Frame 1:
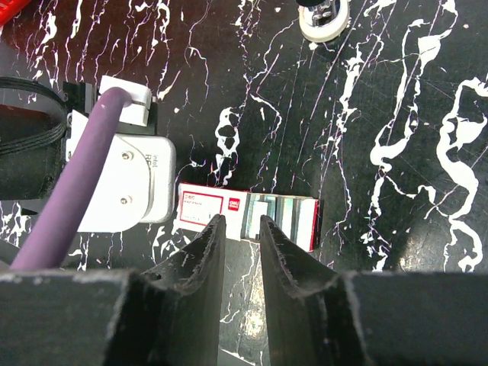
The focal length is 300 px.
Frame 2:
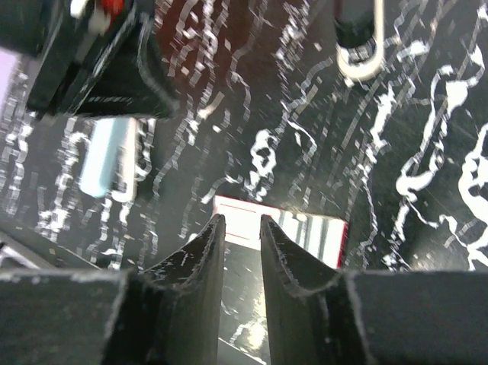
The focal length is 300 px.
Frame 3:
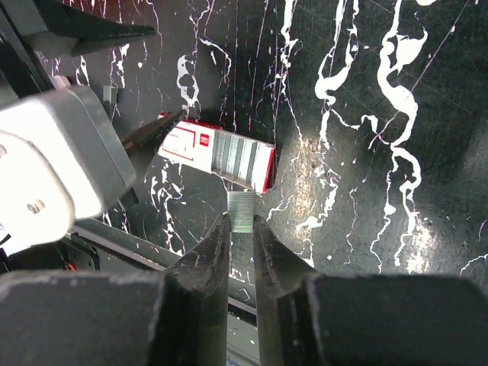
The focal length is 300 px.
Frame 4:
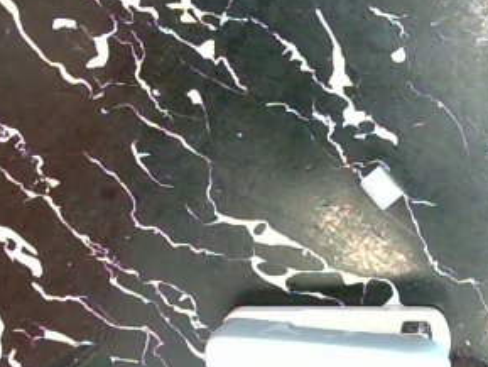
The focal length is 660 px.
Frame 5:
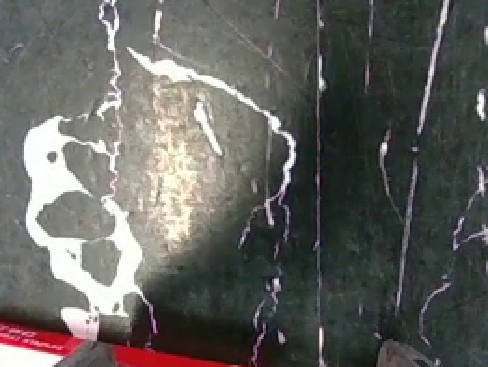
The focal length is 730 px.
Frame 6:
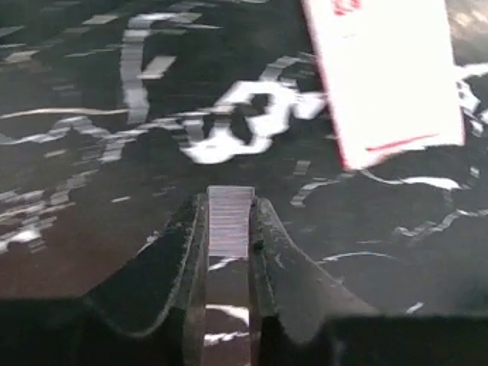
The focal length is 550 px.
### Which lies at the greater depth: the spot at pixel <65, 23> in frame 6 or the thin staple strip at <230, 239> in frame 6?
the spot at pixel <65, 23> in frame 6

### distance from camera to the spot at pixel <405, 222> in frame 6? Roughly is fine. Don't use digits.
twenty-one centimetres

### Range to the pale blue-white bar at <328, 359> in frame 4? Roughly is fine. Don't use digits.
twenty-six centimetres

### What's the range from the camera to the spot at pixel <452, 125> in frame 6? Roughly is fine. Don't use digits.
eighteen centimetres

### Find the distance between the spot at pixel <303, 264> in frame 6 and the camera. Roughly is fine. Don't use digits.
ten centimetres

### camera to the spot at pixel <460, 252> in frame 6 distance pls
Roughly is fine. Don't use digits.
twenty-two centimetres

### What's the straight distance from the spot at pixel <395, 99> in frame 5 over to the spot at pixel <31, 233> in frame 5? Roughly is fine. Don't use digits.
eight centimetres

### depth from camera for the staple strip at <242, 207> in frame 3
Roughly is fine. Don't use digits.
fourteen centimetres

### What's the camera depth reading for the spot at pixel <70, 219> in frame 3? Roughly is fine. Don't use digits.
ten centimetres

